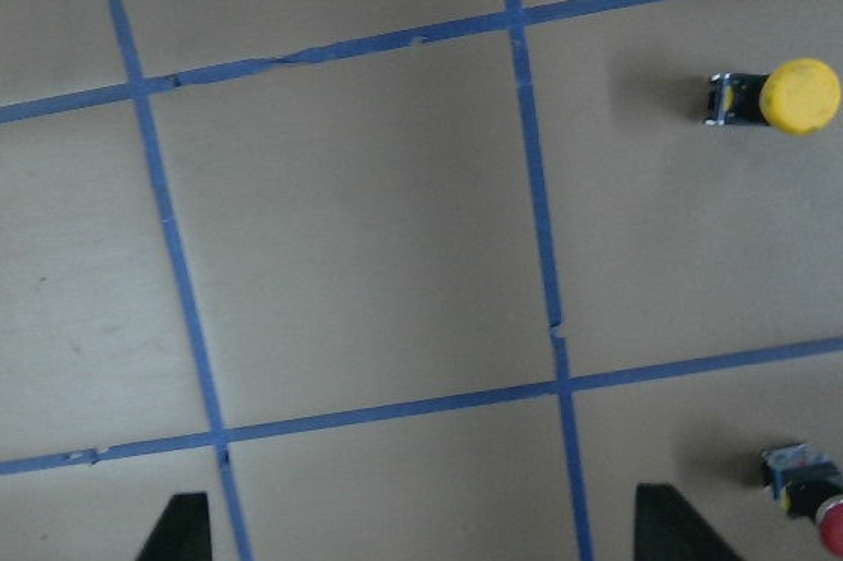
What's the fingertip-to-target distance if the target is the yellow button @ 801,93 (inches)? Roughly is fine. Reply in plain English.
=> 12 inches, roughly.
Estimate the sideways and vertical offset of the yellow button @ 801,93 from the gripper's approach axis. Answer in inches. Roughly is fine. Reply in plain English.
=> Shift 8 inches to the right and 5 inches up.
